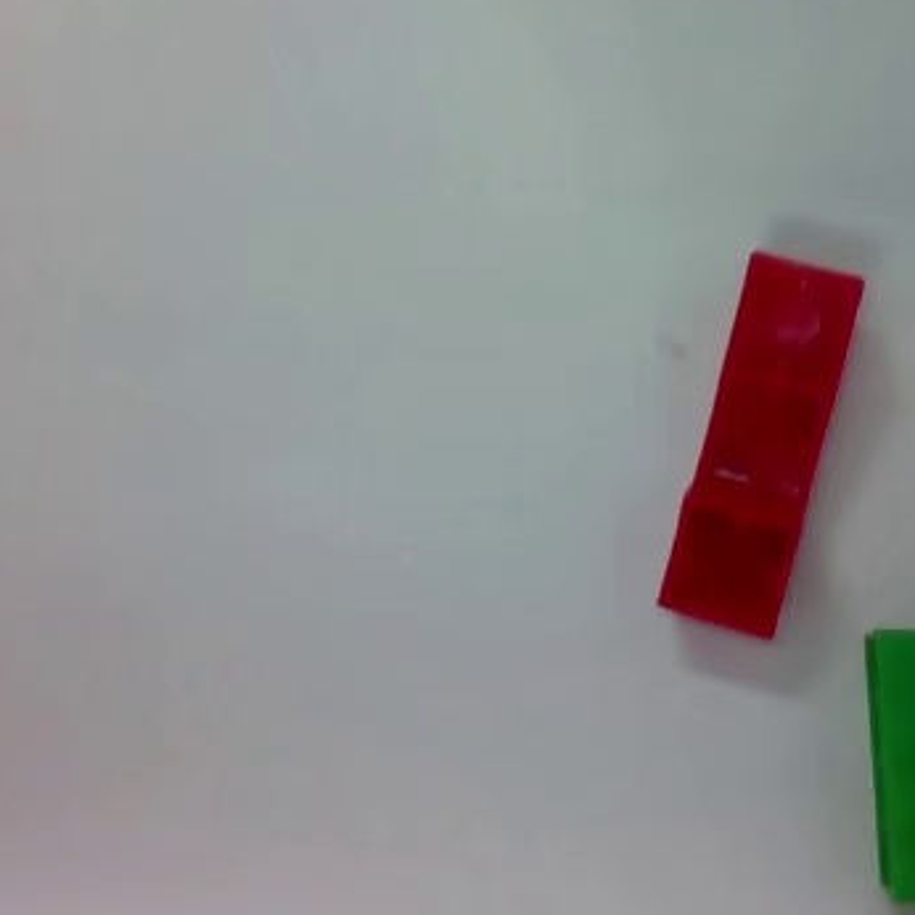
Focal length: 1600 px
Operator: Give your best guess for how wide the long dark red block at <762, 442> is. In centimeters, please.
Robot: It's about 1.5 cm across.
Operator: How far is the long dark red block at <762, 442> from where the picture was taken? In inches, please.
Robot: Roughly 8.3 in.
